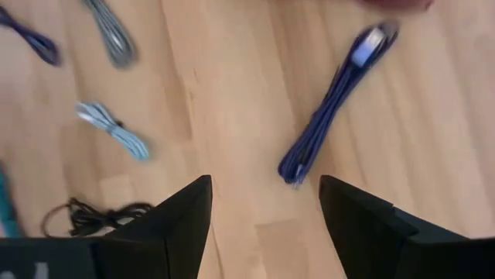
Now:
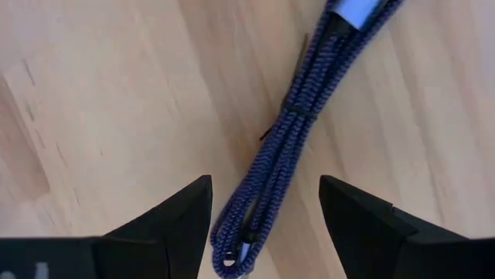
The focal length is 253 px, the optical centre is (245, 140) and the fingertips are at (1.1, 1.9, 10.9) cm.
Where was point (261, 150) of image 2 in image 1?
[309, 123]
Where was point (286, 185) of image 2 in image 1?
[322, 143]
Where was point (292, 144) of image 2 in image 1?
[326, 121]
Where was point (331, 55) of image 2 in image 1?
[348, 77]
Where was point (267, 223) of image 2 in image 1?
[309, 160]
